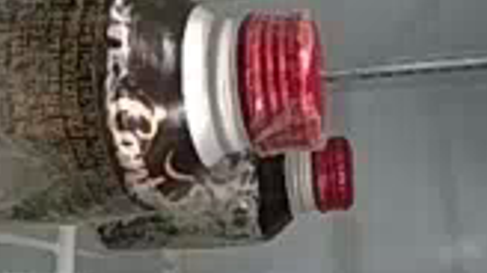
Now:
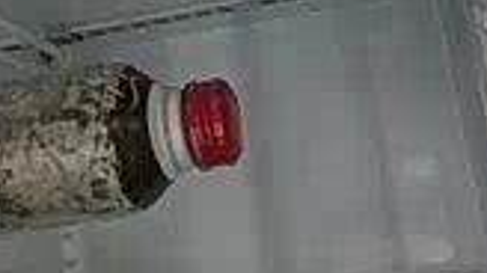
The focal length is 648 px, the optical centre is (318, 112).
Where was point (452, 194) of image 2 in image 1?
out of view
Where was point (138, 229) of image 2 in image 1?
[228, 267]
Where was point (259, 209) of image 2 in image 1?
[339, 260]
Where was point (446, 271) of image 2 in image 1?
out of view
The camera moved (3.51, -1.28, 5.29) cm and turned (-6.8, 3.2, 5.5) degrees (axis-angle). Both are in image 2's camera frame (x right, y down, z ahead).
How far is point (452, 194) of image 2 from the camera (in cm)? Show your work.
Same point in image 1: out of view, so can't triangulate
Depth by eye ≈ 41.6 cm
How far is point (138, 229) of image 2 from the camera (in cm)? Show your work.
Same point in image 1: (228, 267)
Lens distortion: small
Corrected for the turn = (228, 267) rotated by (6.8, -3.2, -5.5) degrees = (205, 198)
Parallax in x = 205 - 138 = 67 px
Pixels from centre = 205 - 318 = -113 px
Depth = (focal length · move right - pixels from centre · move ahead) / parallax = (648 · 3.51 - (-113) · 5.29) / 67 = (2274.48 - (-597.77)) / 67 = 2872.25 / 67 = 42.9 cm
